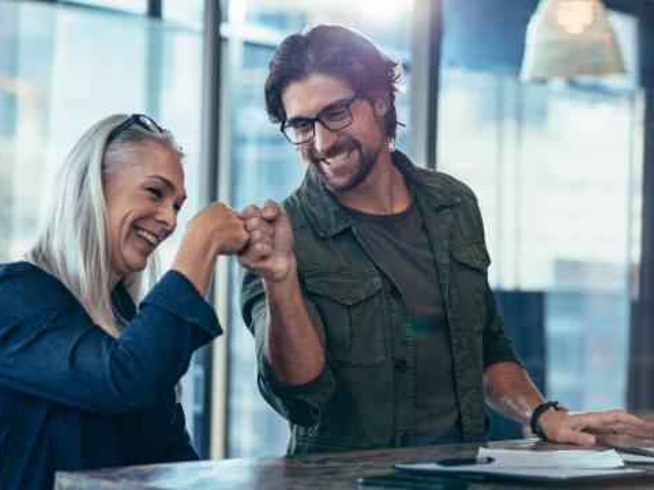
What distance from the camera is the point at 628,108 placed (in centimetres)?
400

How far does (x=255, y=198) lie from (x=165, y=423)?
9.40 feet

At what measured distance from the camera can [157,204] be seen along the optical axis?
2.26 m

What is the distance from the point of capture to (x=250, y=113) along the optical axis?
5.09m

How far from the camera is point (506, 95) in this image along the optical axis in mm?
4237

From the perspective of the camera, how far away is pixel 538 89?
13.7 ft

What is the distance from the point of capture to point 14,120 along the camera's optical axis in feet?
18.7

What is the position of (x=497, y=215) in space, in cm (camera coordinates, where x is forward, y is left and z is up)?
(430, -54, 9)

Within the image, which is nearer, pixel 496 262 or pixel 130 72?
pixel 496 262

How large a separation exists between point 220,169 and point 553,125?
1.43 metres

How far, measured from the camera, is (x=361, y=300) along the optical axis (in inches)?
99.9

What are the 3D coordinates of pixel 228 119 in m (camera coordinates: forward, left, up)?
(5.12, 0.37, 0.47)

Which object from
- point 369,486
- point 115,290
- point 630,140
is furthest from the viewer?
point 630,140

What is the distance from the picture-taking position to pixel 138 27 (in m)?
5.32

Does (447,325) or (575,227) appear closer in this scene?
(447,325)

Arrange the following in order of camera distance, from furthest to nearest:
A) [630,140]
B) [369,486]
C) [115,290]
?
[630,140], [115,290], [369,486]

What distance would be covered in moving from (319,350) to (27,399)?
1.79 feet

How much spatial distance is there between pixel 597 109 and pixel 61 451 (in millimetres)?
2460

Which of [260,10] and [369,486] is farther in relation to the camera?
[260,10]

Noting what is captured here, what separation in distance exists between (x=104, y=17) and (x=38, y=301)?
3.45 metres

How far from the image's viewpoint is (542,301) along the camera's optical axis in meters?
4.30

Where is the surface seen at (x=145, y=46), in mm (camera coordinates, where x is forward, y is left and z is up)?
(5314, 704, 768)

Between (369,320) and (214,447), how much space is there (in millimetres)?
2746
